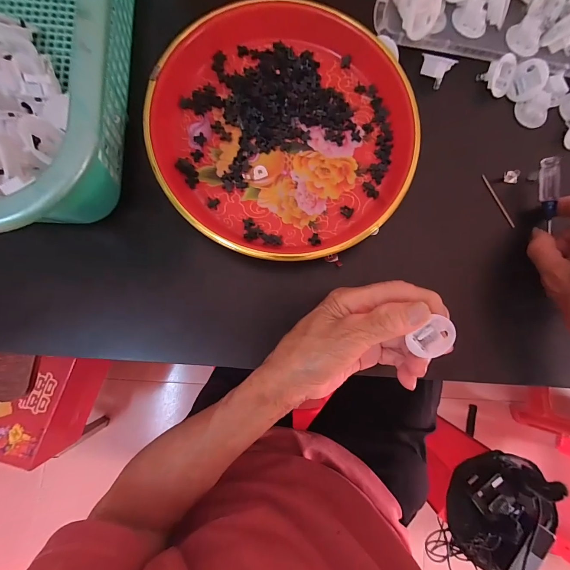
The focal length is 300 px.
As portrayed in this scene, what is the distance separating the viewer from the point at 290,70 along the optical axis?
272 millimetres

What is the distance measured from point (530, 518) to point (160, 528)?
739mm

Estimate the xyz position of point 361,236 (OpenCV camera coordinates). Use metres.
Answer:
(0.064, -0.040, 0.240)

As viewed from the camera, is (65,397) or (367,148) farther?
(65,397)

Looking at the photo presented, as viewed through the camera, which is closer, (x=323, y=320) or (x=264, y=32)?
(x=323, y=320)

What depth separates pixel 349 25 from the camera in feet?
0.860

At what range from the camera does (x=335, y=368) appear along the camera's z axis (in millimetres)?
194

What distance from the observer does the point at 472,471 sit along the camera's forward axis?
63.0cm

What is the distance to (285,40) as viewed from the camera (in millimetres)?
279

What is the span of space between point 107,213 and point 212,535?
0.885 feet

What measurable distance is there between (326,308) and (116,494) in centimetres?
25.1

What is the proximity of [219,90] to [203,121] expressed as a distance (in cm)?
3.3

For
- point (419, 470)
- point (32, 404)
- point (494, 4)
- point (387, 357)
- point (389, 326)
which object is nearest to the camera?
point (389, 326)

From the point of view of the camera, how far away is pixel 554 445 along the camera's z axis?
971mm

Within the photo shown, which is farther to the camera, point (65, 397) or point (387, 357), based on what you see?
point (65, 397)

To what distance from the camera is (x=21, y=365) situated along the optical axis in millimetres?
462

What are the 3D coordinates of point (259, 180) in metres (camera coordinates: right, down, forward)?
(-0.020, -0.092, 0.268)

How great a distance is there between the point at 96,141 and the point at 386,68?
0.780 feet

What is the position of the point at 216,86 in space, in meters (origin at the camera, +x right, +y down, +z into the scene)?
(-0.059, -0.176, 0.275)

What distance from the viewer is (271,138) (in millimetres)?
269

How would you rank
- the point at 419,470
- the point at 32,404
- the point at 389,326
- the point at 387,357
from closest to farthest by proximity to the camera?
1. the point at 389,326
2. the point at 387,357
3. the point at 419,470
4. the point at 32,404

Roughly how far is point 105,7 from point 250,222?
14.8 centimetres

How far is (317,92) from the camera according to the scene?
27.5cm
